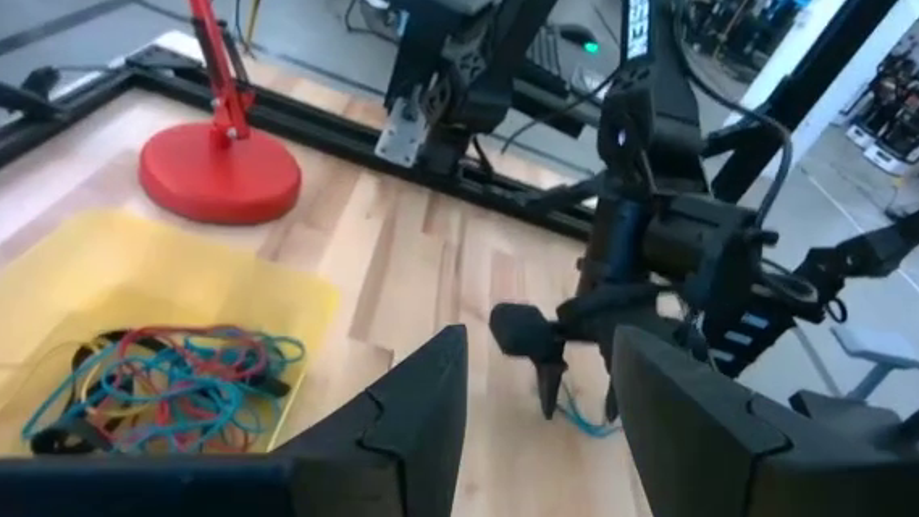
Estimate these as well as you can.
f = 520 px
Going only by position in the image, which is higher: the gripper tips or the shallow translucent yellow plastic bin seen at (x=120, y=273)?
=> the shallow translucent yellow plastic bin seen at (x=120, y=273)
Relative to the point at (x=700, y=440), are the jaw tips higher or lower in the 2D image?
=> higher
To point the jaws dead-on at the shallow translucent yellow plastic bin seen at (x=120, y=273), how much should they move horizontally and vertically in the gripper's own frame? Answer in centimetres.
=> 30 cm left / 9 cm down
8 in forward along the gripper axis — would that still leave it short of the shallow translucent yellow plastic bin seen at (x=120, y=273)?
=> yep
